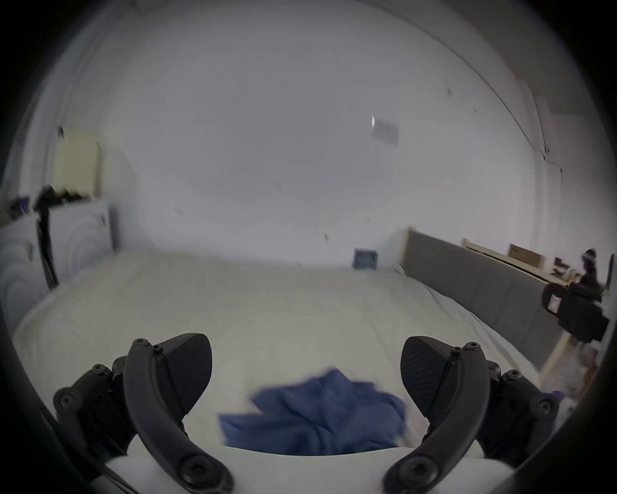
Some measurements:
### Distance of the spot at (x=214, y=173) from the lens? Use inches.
37.4 in

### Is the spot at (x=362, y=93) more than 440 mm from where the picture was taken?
yes

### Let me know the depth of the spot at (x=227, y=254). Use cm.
108.6 cm

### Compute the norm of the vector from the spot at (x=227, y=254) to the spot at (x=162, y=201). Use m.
0.590 m

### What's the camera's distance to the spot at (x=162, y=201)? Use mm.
923 mm

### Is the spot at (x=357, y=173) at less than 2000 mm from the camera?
yes

